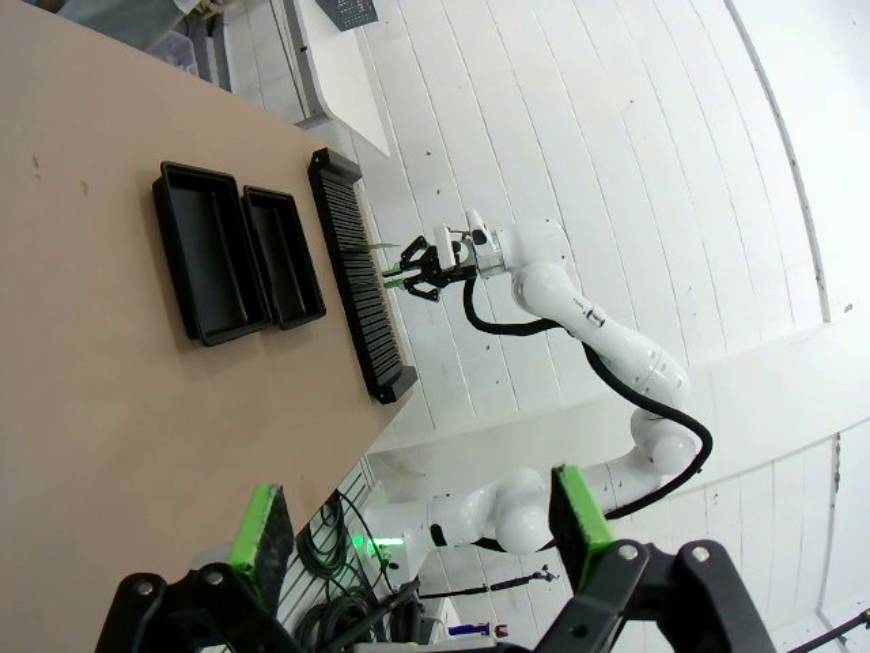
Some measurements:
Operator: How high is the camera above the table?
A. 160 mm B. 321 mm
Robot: B
